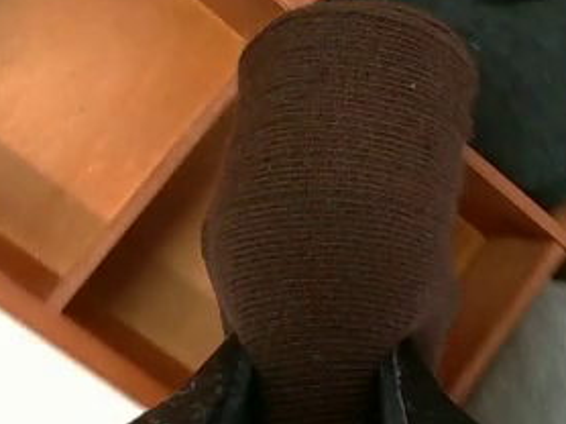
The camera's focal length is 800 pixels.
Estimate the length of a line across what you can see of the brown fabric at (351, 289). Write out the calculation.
Physical size ≈ 4.1 cm
Opposite edges: (210, 274), (453, 300)
Size in the image = sqrt((453 - 210)^2 + (300 - 274)^2) = 244 px
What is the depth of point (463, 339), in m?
0.199
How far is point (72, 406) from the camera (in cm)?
21.0
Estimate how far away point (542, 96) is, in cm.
18.8
